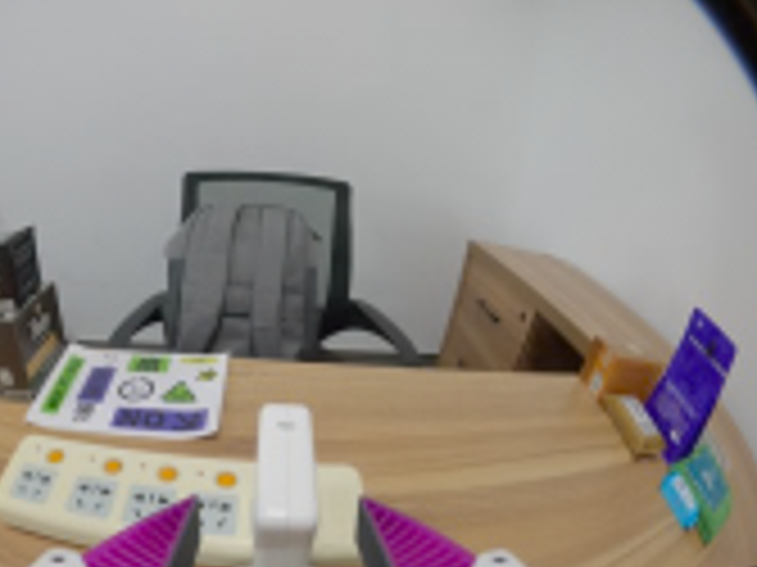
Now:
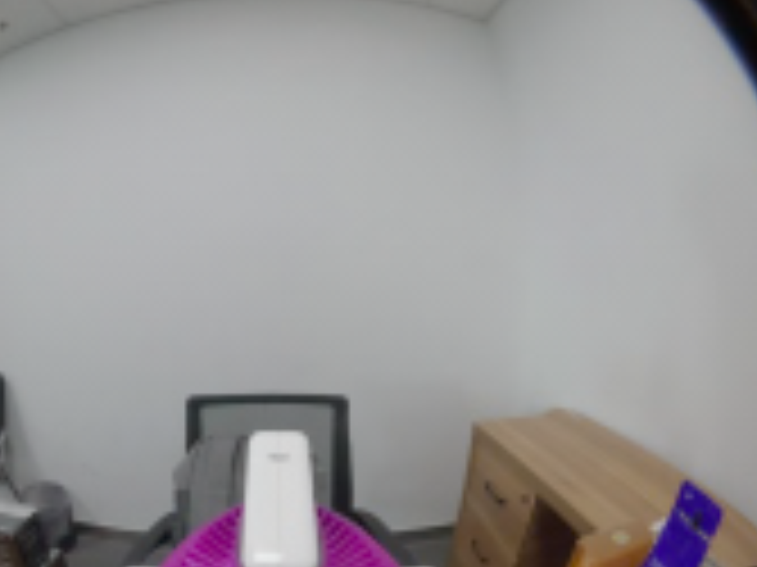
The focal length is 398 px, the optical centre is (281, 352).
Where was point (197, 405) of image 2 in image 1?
[193, 181]
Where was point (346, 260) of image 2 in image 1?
[353, 71]
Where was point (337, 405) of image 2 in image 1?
[340, 191]
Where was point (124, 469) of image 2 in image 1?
[104, 273]
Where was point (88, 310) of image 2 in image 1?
[76, 112]
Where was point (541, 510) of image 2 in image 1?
[539, 327]
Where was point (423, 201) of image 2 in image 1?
[436, 35]
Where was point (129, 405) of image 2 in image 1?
[113, 204]
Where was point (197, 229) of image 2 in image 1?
[200, 30]
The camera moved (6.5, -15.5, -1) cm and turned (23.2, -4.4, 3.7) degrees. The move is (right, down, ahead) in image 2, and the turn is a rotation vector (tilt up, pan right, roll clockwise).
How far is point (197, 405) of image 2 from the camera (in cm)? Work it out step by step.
Match in image 1: (193, 181)
Lens distortion: too large to triangulate
Depth ≈ 99.4 cm
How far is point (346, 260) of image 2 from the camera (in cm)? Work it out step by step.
Match in image 1: (353, 71)
Lens distortion: too large to triangulate
Depth ≈ 142.8 cm
